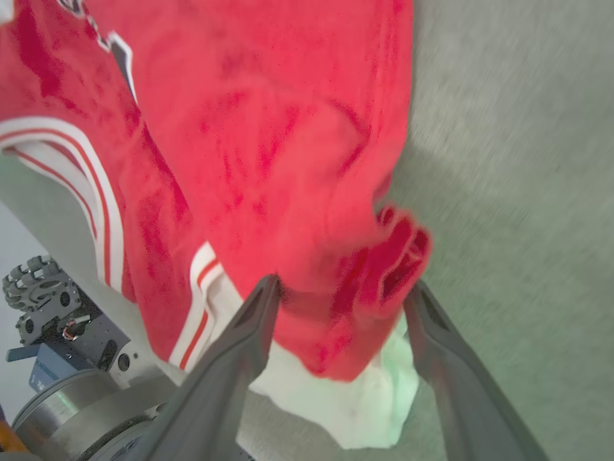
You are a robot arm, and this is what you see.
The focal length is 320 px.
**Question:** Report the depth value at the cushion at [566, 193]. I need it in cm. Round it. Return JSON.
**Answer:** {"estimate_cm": 11}

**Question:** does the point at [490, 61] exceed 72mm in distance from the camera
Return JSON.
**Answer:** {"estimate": true}

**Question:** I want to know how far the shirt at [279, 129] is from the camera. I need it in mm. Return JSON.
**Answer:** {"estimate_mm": 141}

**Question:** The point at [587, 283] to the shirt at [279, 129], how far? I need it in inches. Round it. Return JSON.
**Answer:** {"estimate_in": 5}

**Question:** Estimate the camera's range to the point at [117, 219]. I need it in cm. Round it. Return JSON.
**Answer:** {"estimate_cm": 18}

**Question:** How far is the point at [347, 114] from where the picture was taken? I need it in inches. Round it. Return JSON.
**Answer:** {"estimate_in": 5}

